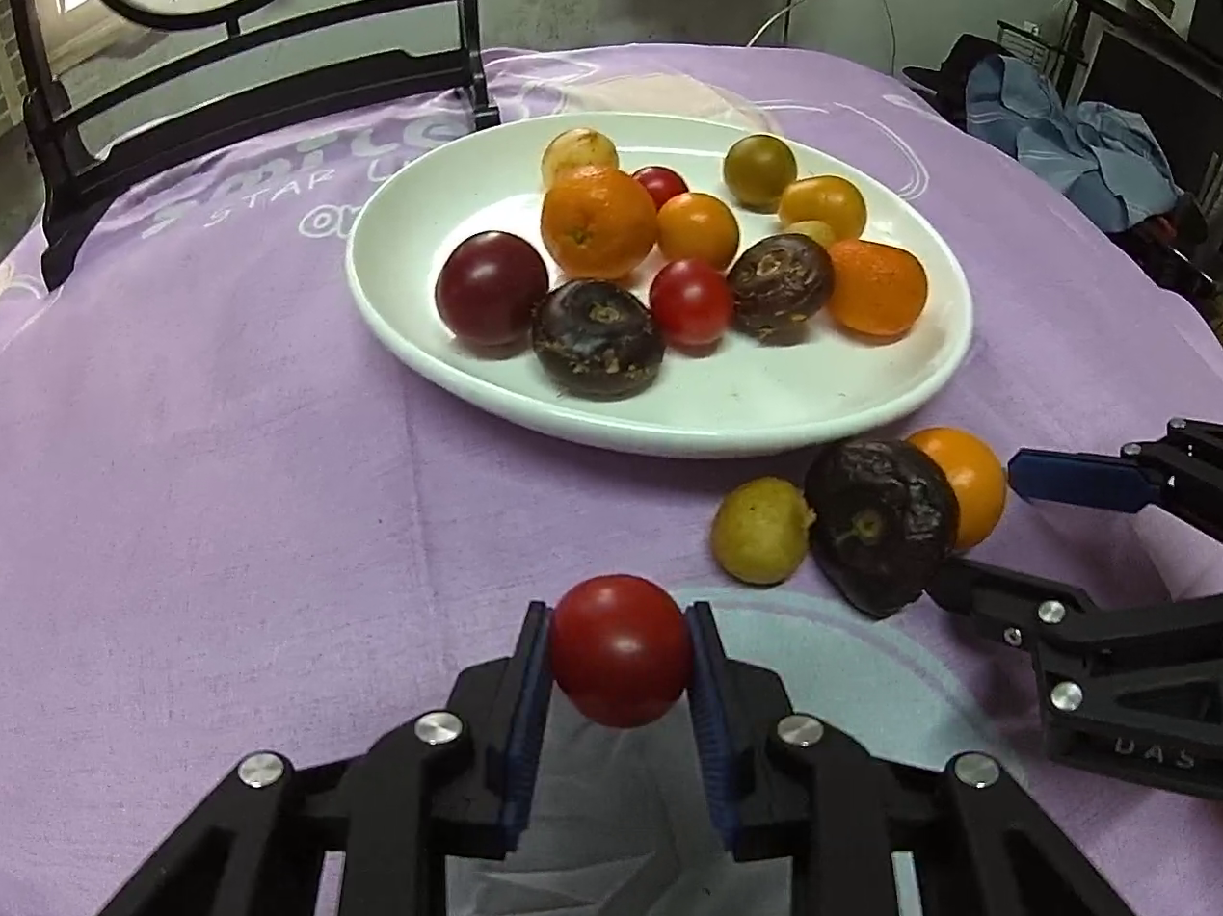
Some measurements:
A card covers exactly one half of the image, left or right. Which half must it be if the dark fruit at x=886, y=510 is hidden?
right
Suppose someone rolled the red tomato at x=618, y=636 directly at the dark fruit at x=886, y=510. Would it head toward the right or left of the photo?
right
